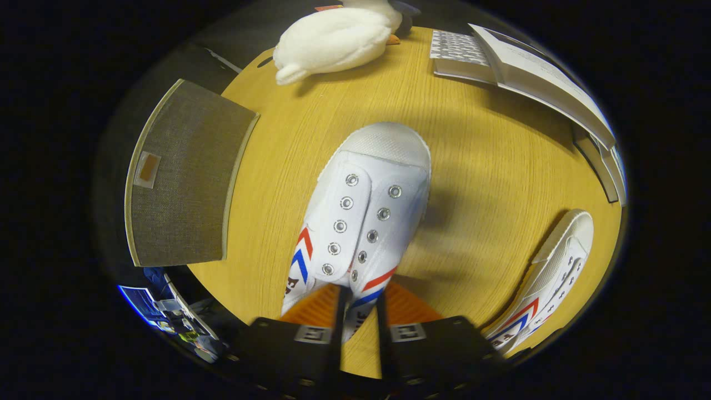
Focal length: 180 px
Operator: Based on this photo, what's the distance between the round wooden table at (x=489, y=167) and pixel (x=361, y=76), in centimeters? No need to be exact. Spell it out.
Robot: Twenty-one centimetres.
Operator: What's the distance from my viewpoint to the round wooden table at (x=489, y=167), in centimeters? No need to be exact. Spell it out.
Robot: Fourteen centimetres.
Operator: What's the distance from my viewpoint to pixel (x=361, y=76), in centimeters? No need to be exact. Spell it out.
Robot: Nineteen centimetres.
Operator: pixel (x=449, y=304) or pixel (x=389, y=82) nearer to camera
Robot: Pixel (x=449, y=304).
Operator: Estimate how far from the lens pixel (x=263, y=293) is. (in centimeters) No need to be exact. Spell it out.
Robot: Twenty-one centimetres.
